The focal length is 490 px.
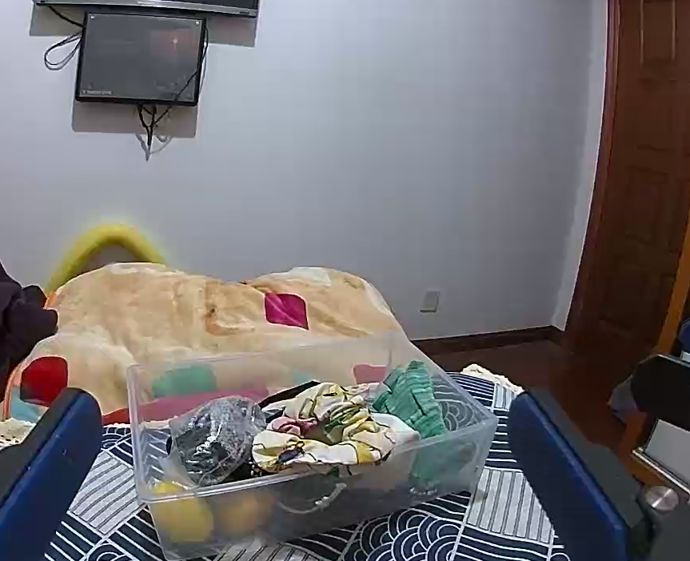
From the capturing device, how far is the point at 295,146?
169.4 cm

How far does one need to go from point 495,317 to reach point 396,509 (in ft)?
6.95

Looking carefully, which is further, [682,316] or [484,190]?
[484,190]

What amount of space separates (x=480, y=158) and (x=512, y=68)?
0.45 metres

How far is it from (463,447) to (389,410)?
0.272ft

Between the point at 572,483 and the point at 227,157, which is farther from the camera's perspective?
the point at 227,157

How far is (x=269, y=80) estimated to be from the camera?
1578 mm

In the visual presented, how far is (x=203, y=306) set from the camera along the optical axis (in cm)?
87.4

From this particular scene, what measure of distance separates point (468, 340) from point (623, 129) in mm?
1295

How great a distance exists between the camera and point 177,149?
152.9cm

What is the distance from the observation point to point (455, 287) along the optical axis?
86.00 inches

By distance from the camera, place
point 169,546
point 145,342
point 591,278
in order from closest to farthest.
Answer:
point 169,546 < point 145,342 < point 591,278

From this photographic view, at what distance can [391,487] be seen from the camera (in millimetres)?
335

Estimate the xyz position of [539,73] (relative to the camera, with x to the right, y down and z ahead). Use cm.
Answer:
(92.6, -94.9, 203.1)

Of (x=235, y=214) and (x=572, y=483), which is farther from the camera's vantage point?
(x=235, y=214)

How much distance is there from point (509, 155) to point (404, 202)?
1.927ft

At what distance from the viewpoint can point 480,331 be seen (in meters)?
2.34

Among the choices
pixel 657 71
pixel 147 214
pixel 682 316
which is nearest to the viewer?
pixel 682 316

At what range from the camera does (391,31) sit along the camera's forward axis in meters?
1.69

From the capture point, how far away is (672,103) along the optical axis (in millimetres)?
1741

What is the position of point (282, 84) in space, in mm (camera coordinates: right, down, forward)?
(-210, -678, 1601)

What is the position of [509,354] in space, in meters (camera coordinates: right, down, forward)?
(0.824, 0.374, 2.348)

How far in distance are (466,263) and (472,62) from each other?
87.9cm
